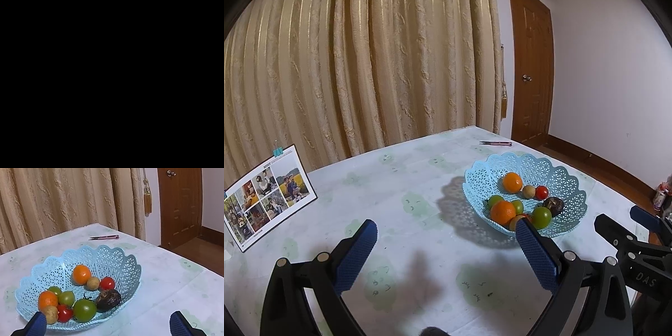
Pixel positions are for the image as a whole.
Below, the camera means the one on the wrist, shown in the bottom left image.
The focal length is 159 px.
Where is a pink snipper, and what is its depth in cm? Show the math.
Location: (105, 237)
Edges: (89, 239), (119, 236)
Span in the image = √((119 - 89)² + (239 - 236)²) = 30 px
Real span ≈ 10.2 cm
Distance = focal length × real span / span in the image = 159 × 10.2 / 30 = 54.1 cm
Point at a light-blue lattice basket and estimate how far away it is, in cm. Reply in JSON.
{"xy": [121, 266], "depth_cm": 29.3}
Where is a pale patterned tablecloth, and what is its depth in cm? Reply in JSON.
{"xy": [198, 296], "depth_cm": 23.8}
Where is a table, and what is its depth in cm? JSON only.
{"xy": [160, 306], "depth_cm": 23.7}
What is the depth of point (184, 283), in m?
0.273
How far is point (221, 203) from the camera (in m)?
1.643
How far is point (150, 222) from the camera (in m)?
1.476
